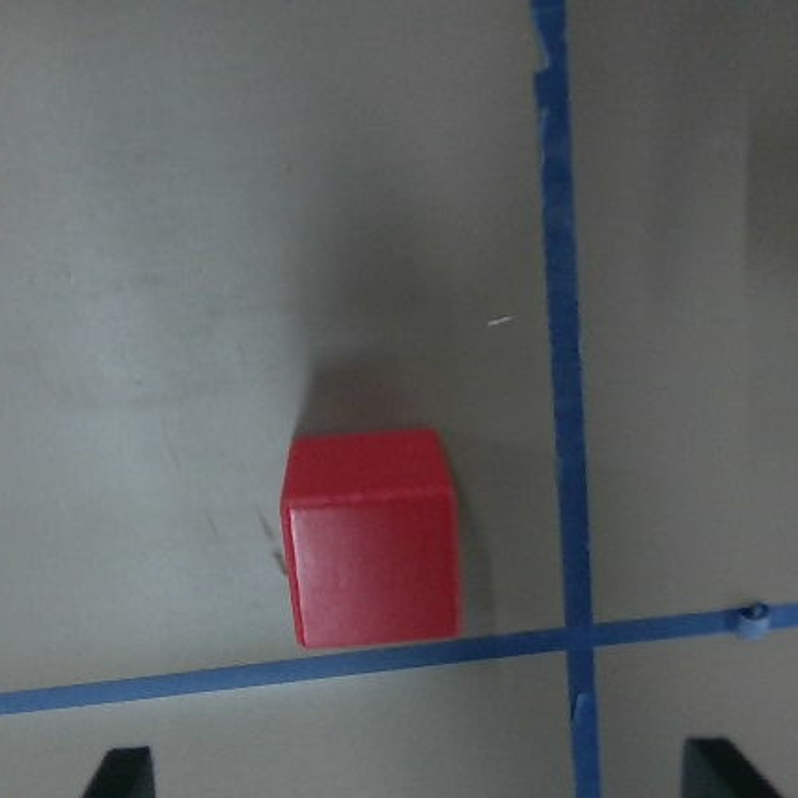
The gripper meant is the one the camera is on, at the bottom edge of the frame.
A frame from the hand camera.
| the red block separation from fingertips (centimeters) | 9 |
